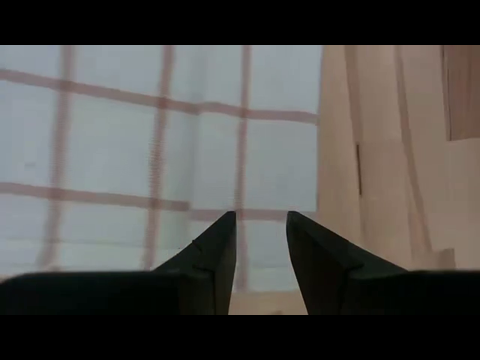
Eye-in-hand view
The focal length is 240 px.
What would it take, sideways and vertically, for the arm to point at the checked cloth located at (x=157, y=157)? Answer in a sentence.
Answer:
For the TCP to aim directly at the checked cloth located at (x=157, y=157), the required in-plane correction is 6.8 centimeters to the left and 1.5 centimeters up.
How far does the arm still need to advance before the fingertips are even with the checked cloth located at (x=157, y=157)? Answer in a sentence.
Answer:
In the pointing direction, the distance still to close between the jaws and the checked cloth located at (x=157, y=157) is 6.3 centimeters.
